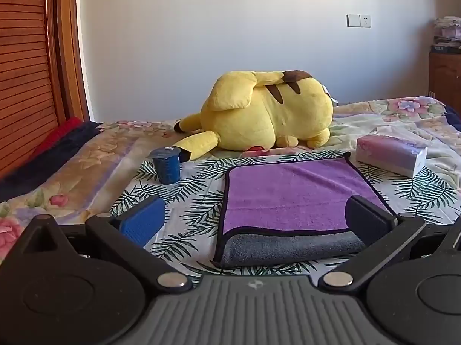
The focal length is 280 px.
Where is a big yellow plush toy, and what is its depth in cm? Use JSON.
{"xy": [249, 108], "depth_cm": 74.2}
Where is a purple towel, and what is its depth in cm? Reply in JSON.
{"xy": [282, 212], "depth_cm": 44.3}
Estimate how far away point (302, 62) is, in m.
1.724
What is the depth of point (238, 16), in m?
1.623
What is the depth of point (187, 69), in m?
1.717
